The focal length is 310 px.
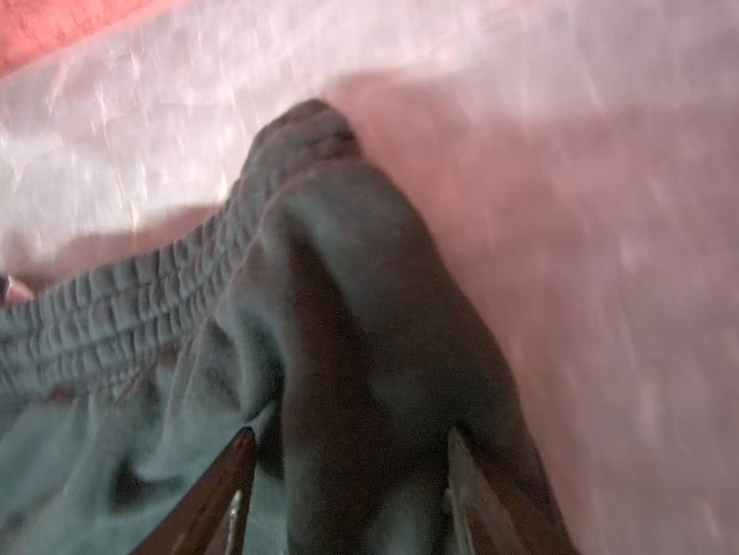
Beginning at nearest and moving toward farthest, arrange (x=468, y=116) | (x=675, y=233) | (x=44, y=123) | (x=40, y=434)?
(x=675, y=233), (x=468, y=116), (x=40, y=434), (x=44, y=123)

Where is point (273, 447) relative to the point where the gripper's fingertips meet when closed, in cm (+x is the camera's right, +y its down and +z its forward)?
(-2.2, 0.1, 0.1)

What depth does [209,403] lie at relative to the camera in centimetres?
10.6

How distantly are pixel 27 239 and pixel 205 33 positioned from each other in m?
0.198

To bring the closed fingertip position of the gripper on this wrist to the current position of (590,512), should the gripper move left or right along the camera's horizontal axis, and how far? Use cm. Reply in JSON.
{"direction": "right", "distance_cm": 6.7}

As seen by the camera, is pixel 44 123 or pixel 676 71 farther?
pixel 44 123

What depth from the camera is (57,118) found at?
211 mm

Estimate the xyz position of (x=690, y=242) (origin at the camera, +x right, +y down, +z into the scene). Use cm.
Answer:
(8.4, -0.9, 8.8)

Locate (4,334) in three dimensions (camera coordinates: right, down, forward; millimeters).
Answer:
(-191, 28, 149)

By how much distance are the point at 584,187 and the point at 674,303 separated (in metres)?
0.037

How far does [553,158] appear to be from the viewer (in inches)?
3.93

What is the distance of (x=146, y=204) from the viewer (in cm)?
16.6

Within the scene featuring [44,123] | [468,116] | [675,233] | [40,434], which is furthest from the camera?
[44,123]

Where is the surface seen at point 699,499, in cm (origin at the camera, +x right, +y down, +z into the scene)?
(8.0, 5.1, 8.3)

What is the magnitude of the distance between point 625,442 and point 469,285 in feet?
0.180

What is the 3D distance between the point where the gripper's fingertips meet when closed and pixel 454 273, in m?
0.062

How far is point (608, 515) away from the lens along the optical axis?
3.50 inches

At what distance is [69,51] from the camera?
215mm

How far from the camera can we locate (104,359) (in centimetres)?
14.1

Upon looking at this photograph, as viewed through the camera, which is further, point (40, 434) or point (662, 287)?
point (40, 434)

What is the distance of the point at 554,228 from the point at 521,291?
20 millimetres

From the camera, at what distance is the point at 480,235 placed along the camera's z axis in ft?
0.346

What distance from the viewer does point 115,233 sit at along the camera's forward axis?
0.173m

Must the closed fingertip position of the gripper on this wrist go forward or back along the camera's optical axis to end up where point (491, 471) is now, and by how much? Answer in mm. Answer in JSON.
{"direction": "back", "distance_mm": 18}

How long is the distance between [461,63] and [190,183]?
136 mm

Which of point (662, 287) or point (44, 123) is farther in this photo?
point (44, 123)
